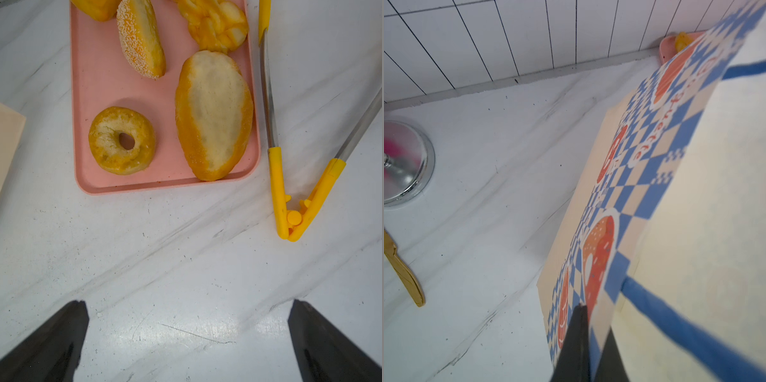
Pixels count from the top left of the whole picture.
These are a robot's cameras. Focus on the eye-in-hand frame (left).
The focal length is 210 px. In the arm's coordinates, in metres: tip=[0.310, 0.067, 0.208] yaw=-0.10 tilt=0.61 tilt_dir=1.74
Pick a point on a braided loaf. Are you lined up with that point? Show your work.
Braided loaf: at (213, 24)
Where the gripper would land if it went straight down: (215, 250)
Gap right in the picture ~ 0.002 m
Gap up in the picture ~ 0.274 m
Picture right, in the arm's axes = (cos(yaw), sin(yaw)) = (cos(-0.10), sin(-0.10)) = (0.995, -0.100)
Picture up, in the arm's axes = (-sin(yaw), cos(yaw)) = (0.100, 0.995)
Move = gap right * picture right + gap up * picture up = 0.002 * (0.995, -0.100) + 0.274 * (0.100, 0.995) = (0.029, 0.272) m
Goal = tip + move = (0.310, 0.067) + (0.029, 0.272) = (0.339, 0.339) m
Distance to move = sqrt(0.029**2 + 0.272**2) = 0.274 m
Lined up (within 0.02 m)? 0.274 >= 0.02, so no
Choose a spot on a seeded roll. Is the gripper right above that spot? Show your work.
Seeded roll: at (140, 39)
Where the gripper would land if it went straight down: (215, 250)
Gap right in the picture ~ -0.086 m
Gap up in the picture ~ 0.243 m
Picture right, in the arm's axes = (cos(yaw), sin(yaw)) = (cos(-0.10), sin(-0.10)) = (0.995, -0.100)
Picture up, in the arm's axes = (-sin(yaw), cos(yaw)) = (0.100, 0.995)
Move = gap right * picture right + gap up * picture up = -0.086 * (0.995, -0.100) + 0.243 * (0.100, 0.995) = (-0.061, 0.250) m
Goal = tip + move = (0.310, 0.067) + (-0.061, 0.250) = (0.249, 0.317) m
Distance to move = sqrt((-0.061)**2 + 0.250**2) = 0.257 m
Lined up (within 0.02 m)? 0.257 >= 0.02, so no
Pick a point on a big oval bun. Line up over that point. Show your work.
Big oval bun: at (213, 116)
Where the gripper would land if it went straight down: (215, 250)
Gap right in the picture ~ 0.003 m
Gap up in the picture ~ 0.143 m
Picture right, in the arm's axes = (cos(yaw), sin(yaw)) = (cos(-0.10), sin(-0.10)) = (0.995, -0.100)
Picture up, in the arm's axes = (-sin(yaw), cos(yaw)) = (0.100, 0.995)
Move = gap right * picture right + gap up * picture up = 0.003 * (0.995, -0.100) + 0.143 * (0.100, 0.995) = (0.017, 0.142) m
Goal = tip + move = (0.310, 0.067) + (0.017, 0.142) = (0.327, 0.209) m
Distance to move = sqrt(0.017**2 + 0.142**2) = 0.143 m
Lined up before the move (within 0.02 m)? 0.143 >= 0.02, so no
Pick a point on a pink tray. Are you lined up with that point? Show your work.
Pink tray: at (102, 99)
Where the gripper would land if it went straight down: (215, 250)
Gap right in the picture ~ -0.172 m
Gap up in the picture ~ 0.209 m
Picture right, in the arm's axes = (cos(yaw), sin(yaw)) = (cos(-0.10), sin(-0.10)) = (0.995, -0.100)
Picture up, in the arm's axes = (-sin(yaw), cos(yaw)) = (0.100, 0.995)
Move = gap right * picture right + gap up * picture up = -0.172 * (0.995, -0.100) + 0.209 * (0.100, 0.995) = (-0.150, 0.225) m
Goal = tip + move = (0.310, 0.067) + (-0.150, 0.225) = (0.160, 0.292) m
Distance to move = sqrt((-0.150)**2 + 0.225**2) = 0.270 m
Lined up (within 0.02 m)? 0.270 >= 0.02, so no
